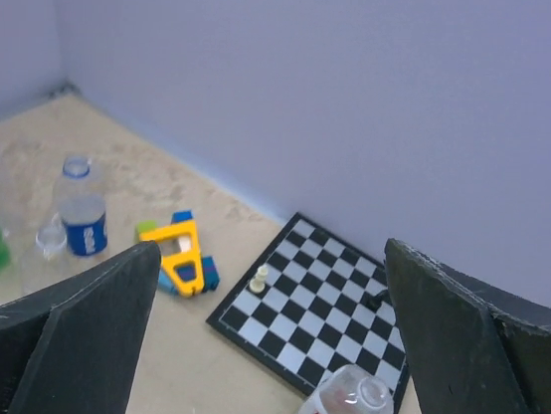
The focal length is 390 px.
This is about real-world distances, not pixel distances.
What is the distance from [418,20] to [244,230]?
46.9 cm

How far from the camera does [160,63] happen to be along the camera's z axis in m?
0.785

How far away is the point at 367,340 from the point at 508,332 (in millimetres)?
628

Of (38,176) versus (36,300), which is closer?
(36,300)

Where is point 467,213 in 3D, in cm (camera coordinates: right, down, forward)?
(31.5, 1.0, 63.8)

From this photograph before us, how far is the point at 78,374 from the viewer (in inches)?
3.51

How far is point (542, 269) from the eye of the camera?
0.625m

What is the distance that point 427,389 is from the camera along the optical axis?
0.109 meters

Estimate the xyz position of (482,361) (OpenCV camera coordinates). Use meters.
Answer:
(0.042, 0.032, 0.079)

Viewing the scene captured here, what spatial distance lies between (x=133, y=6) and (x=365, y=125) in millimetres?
501

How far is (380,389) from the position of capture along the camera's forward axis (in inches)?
15.62

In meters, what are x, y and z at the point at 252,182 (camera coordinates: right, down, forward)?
(-0.050, -0.053, 0.841)

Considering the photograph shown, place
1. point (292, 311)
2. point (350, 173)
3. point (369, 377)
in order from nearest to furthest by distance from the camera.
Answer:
point (369, 377) < point (292, 311) < point (350, 173)

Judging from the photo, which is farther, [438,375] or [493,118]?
[493,118]

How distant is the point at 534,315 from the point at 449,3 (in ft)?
1.756

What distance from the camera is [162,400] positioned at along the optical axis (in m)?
0.534

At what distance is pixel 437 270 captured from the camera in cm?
11.0

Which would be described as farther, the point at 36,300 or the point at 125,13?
the point at 125,13

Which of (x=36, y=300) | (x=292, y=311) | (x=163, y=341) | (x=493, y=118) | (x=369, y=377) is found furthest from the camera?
(x=292, y=311)

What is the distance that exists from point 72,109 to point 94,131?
0.306 ft

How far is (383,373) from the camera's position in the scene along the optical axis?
2.043ft

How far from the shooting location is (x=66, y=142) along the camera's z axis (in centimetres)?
81.3

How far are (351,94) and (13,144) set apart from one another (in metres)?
0.668
